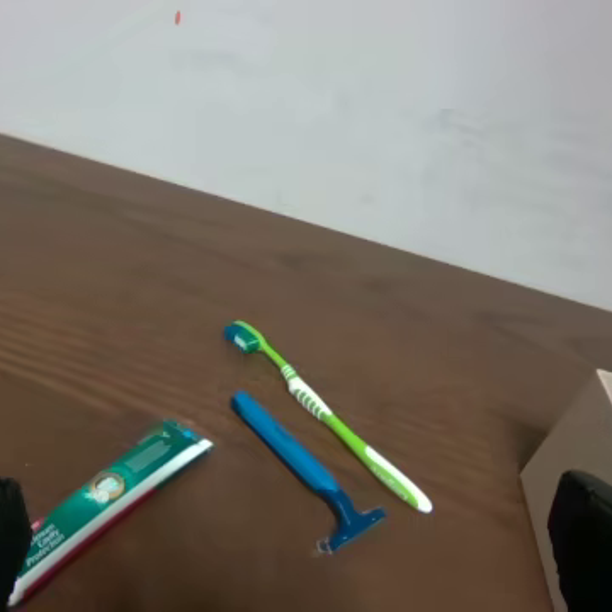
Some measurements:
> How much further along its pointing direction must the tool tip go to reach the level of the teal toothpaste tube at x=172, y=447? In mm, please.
162 millimeters
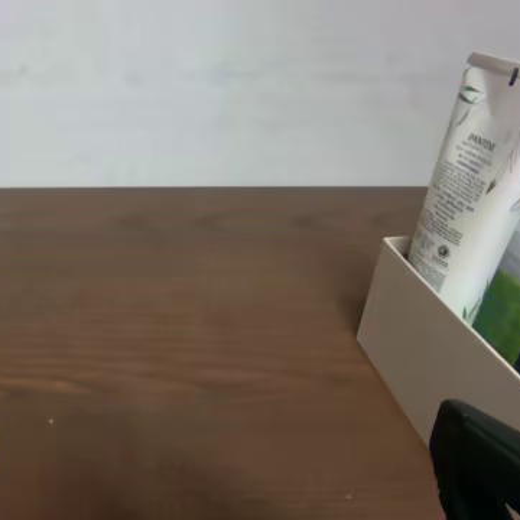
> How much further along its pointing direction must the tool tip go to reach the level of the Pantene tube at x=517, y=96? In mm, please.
178 millimeters
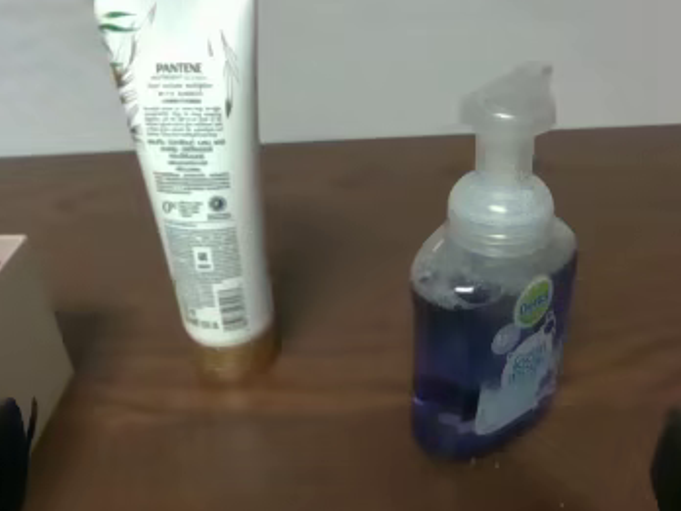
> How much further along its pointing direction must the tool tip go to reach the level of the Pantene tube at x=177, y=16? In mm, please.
202 millimeters
